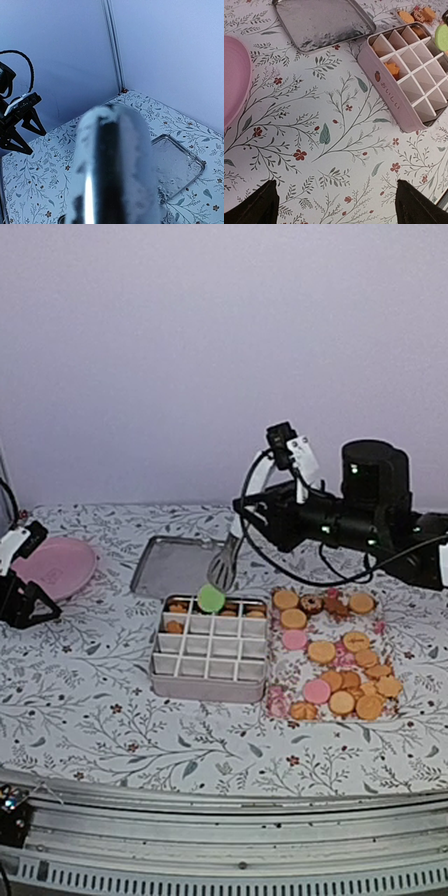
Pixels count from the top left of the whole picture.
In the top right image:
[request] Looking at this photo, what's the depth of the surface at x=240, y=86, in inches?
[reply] About 9.1 in.
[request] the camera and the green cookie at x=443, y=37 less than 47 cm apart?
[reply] yes
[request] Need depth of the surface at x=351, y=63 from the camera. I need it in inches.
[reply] 11.2 in or so.
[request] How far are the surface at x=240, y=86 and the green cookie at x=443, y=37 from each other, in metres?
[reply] Roughly 0.334 m.
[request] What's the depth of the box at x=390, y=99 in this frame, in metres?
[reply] 0.255 m, roughly.
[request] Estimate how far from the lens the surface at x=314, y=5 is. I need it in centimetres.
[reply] The camera is 30.4 cm from the surface at x=314, y=5.
